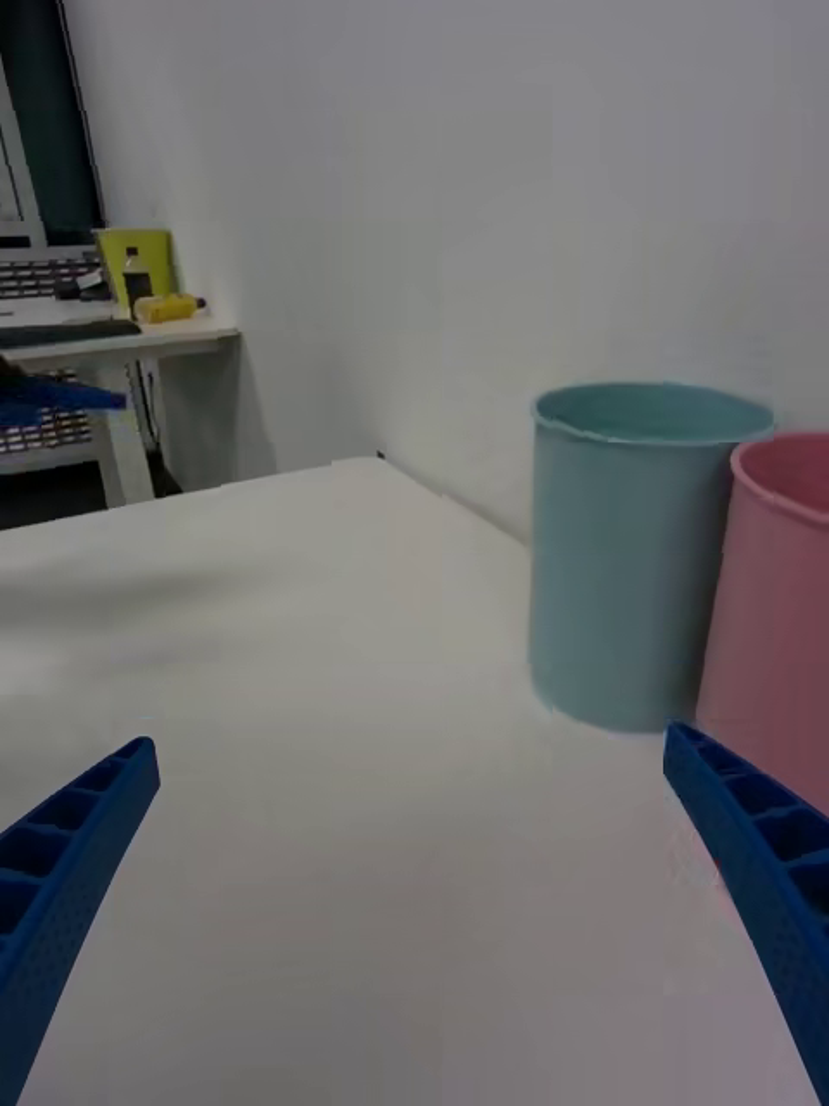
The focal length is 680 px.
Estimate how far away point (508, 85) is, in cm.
65.3
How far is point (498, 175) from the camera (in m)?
0.697
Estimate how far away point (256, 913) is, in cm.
37.6
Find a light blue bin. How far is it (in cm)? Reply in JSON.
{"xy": [629, 512], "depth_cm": 42.0}
